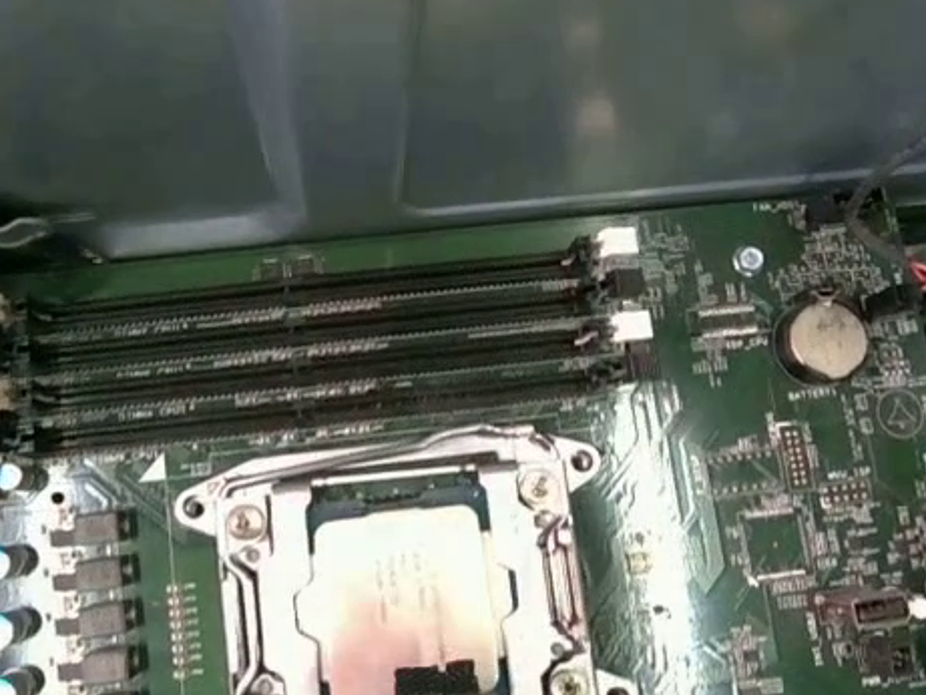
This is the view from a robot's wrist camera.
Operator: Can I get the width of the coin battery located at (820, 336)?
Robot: 2.4 centimetres
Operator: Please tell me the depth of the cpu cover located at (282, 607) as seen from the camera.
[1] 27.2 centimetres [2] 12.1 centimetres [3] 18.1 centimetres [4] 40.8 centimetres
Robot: [3] 18.1 centimetres
